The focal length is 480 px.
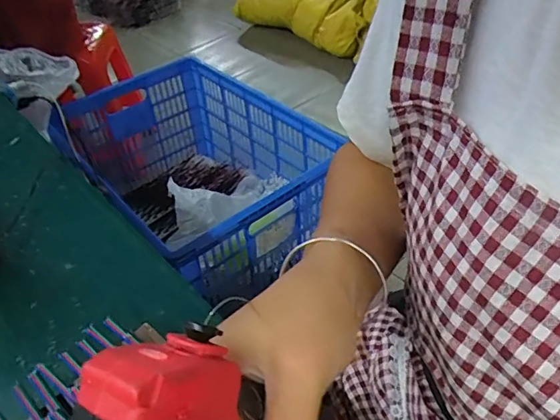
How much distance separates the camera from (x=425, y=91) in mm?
230

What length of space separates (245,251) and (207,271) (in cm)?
8.6

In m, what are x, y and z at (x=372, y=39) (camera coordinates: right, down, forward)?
(0.063, -0.116, 0.329)

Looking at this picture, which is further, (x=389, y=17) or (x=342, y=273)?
(x=389, y=17)

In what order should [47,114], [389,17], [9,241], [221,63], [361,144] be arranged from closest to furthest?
[389,17], [361,144], [9,241], [47,114], [221,63]

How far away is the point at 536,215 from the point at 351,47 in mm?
1950

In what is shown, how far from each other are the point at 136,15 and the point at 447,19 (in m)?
2.428

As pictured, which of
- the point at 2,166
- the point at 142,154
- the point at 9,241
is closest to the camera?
the point at 9,241

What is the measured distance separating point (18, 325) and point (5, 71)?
84.1cm

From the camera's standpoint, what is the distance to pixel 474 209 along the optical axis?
0.214 meters

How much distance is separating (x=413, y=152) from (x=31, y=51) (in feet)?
3.370

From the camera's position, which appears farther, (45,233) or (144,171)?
(144,171)

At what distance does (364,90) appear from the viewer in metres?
0.343

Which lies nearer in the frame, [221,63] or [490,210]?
[490,210]

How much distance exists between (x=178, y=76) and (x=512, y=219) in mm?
1291

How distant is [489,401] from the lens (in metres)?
0.233

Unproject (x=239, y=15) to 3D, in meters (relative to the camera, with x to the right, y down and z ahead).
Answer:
(-0.184, -0.889, 2.213)

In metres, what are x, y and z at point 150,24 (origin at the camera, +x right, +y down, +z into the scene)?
(-0.640, -0.920, 2.398)

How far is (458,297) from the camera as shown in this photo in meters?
0.225

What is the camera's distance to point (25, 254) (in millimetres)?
451

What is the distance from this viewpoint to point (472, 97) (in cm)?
21.7

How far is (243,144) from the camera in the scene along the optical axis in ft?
4.611

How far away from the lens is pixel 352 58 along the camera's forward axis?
6.764ft
